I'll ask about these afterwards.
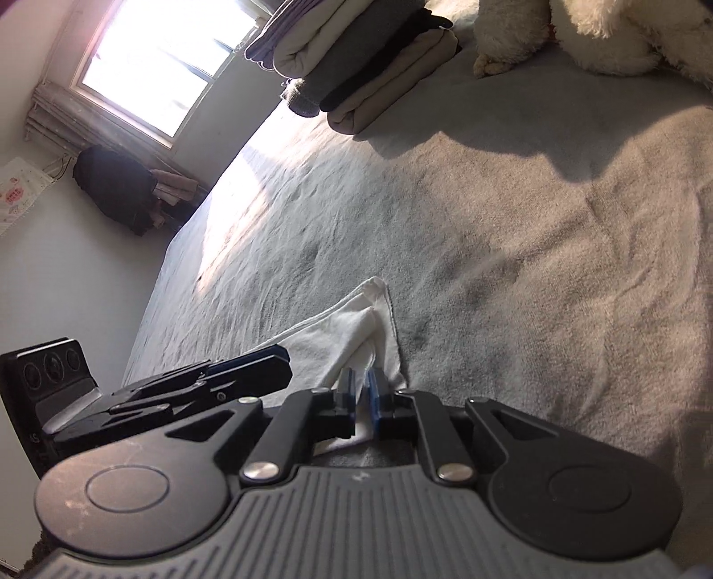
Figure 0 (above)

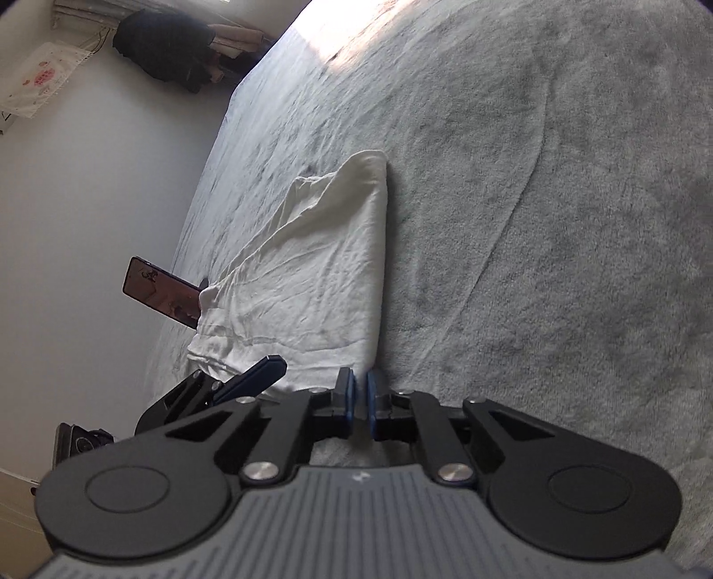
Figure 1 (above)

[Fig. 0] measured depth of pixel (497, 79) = 20cm
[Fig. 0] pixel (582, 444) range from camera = 6cm
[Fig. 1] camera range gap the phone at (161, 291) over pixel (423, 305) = 36cm
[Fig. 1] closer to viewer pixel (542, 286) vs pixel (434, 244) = pixel (542, 286)
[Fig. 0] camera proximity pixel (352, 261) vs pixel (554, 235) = pixel (554, 235)
